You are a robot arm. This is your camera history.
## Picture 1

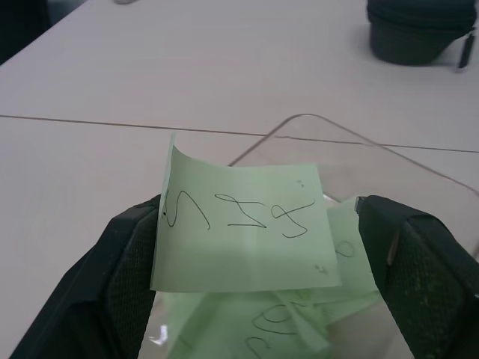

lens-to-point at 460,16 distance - 238mm
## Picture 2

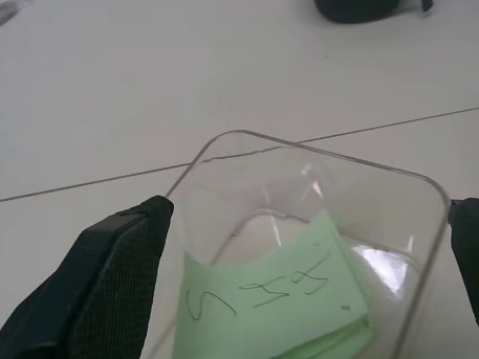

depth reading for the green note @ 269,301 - 166mm
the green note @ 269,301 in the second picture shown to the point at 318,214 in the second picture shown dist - 58mm
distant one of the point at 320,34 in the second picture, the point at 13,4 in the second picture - the point at 13,4 in the second picture
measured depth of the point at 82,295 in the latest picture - 63mm
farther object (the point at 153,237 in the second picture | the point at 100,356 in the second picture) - the point at 153,237 in the second picture
